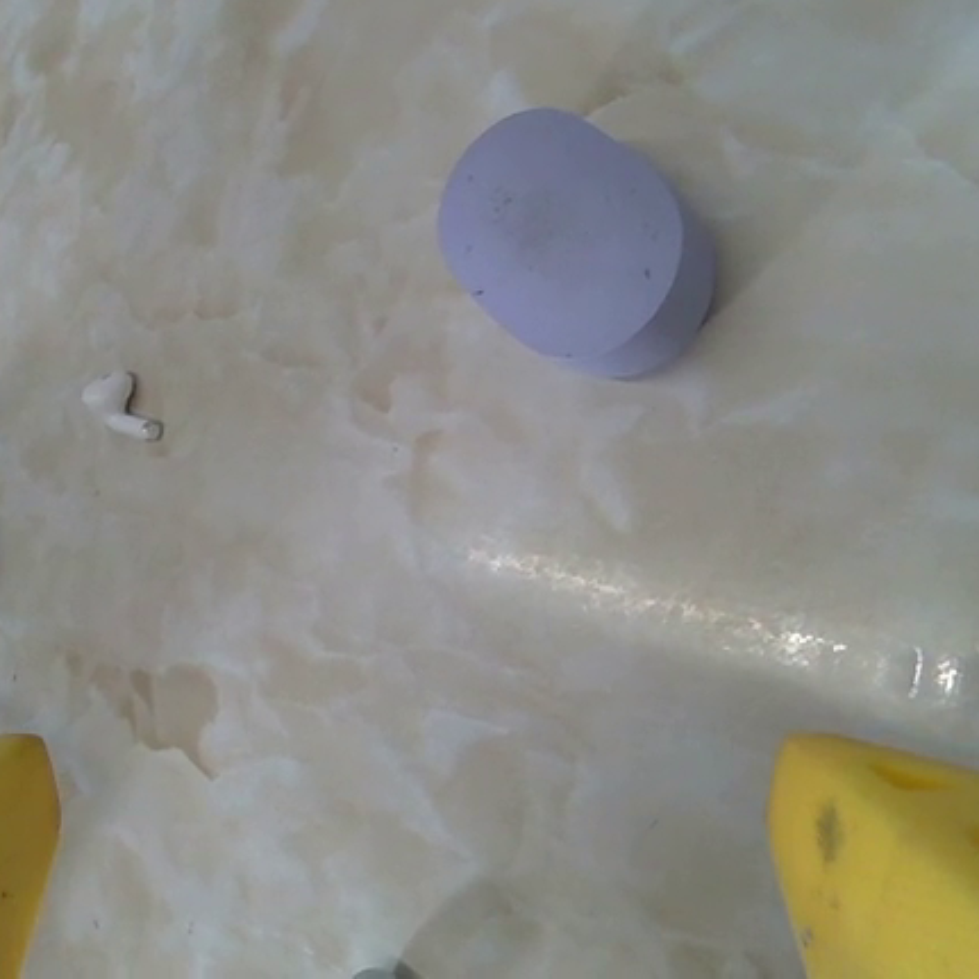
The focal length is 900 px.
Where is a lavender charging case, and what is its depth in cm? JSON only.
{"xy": [566, 235], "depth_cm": 16.6}
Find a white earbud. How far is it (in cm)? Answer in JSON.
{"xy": [105, 398], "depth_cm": 28.5}
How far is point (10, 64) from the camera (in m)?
0.385
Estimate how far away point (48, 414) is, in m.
0.320
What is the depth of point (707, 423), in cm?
17.2
